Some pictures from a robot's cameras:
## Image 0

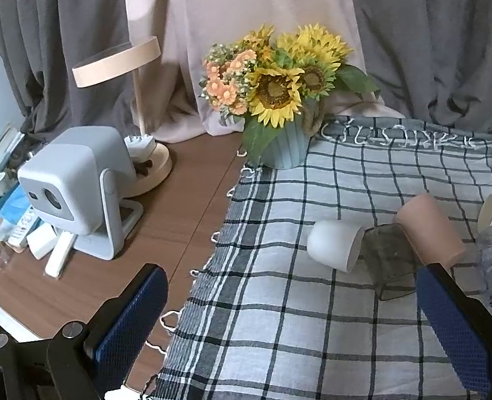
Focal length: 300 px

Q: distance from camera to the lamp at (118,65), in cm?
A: 44.4
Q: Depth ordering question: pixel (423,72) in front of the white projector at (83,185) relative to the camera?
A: No
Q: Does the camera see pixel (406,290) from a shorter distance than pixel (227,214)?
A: Yes
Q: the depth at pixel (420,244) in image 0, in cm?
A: 37.6
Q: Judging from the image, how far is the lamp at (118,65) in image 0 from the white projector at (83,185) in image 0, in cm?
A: 20.6
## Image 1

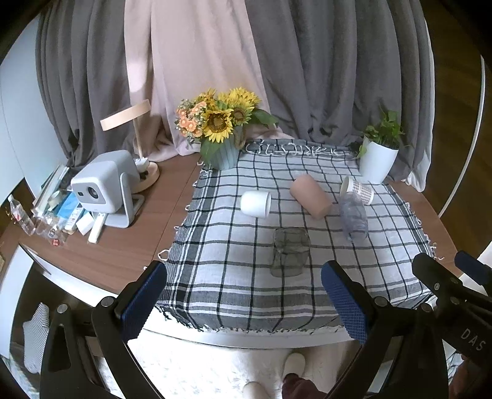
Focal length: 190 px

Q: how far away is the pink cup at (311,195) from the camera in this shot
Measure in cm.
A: 45.0
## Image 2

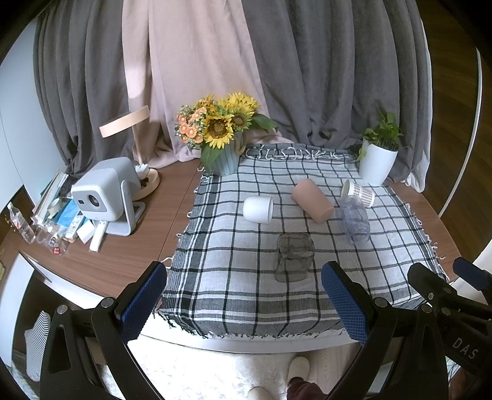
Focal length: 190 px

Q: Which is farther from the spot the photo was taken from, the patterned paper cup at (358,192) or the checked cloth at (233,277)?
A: patterned paper cup
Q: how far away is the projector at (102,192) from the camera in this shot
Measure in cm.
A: 35.2
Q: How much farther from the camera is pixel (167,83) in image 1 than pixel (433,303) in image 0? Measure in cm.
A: 43.5
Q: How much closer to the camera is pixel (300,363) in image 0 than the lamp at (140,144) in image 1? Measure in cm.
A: 34.2
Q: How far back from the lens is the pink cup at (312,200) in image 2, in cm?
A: 45.3
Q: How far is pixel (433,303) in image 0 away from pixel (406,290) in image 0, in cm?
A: 33.1
